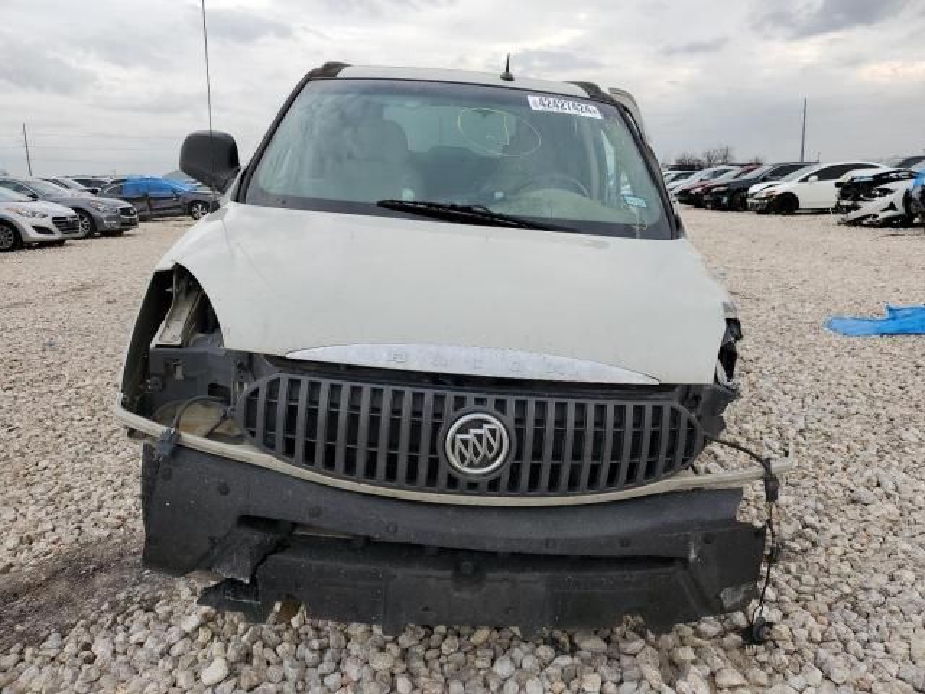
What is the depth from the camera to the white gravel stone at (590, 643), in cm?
278.3
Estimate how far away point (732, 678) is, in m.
2.635
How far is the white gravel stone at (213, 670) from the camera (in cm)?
256.8
